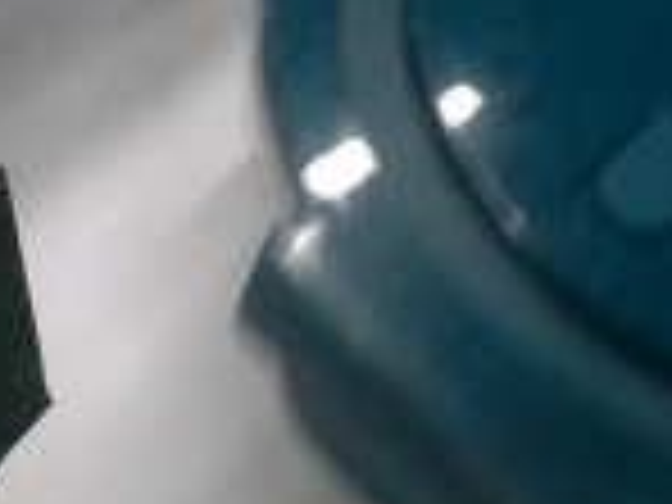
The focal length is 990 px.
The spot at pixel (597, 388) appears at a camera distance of 4.3 inches.
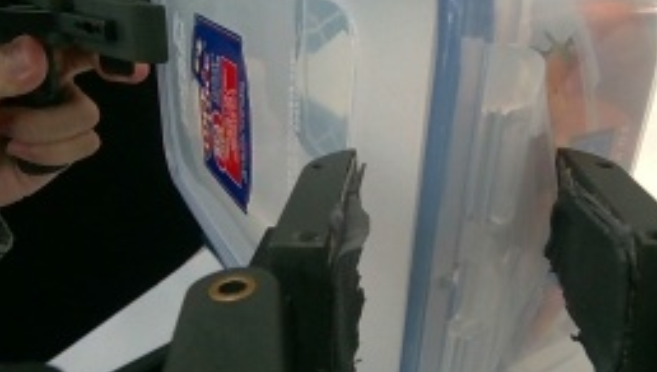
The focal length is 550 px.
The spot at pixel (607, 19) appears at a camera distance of 4.3 inches.
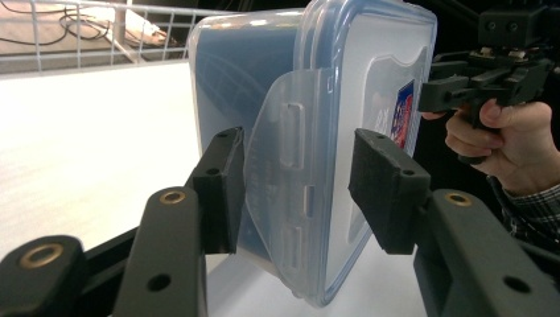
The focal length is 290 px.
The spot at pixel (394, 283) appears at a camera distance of 18.4 inches.
